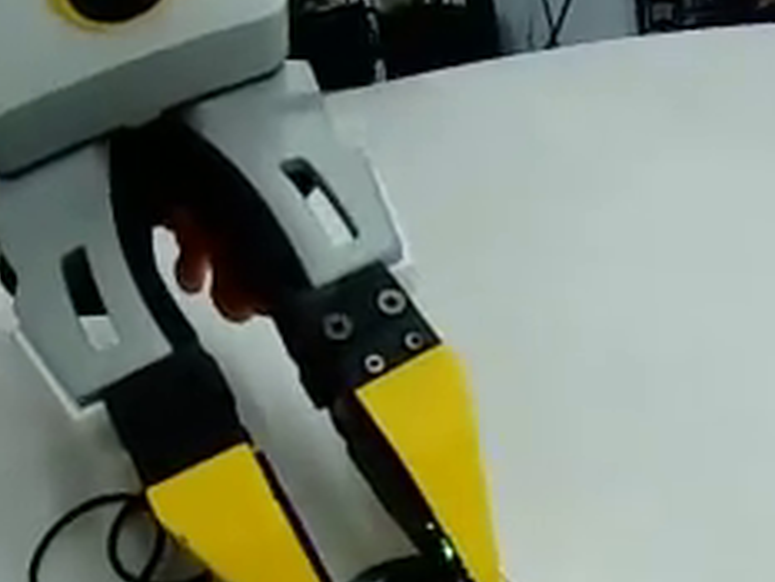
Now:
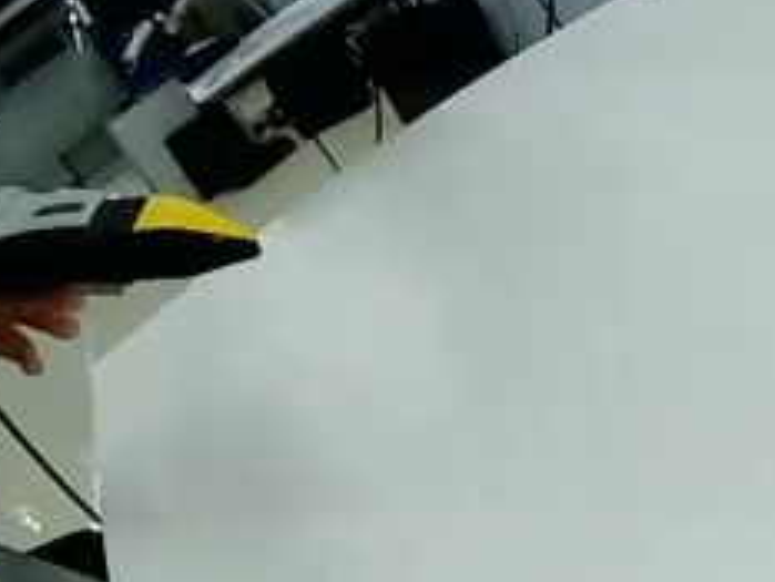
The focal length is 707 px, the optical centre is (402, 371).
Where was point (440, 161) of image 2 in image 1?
[396, 115]
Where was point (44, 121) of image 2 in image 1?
out of view
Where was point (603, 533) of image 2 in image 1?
hidden
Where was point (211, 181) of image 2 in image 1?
hidden
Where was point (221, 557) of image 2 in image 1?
hidden
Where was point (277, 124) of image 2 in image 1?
hidden
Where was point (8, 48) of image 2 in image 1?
out of view
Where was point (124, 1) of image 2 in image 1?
out of view
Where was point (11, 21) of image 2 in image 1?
out of view
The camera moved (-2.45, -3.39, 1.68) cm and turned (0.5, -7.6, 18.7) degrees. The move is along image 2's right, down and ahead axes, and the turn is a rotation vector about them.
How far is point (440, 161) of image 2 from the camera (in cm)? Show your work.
In image 1: (396, 115)
Lens distortion: too large to triangulate
Depth ≈ 45.0 cm
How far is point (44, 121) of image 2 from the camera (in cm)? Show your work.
In image 1: out of view, so can't triangulate
Depth ≈ 438.5 cm
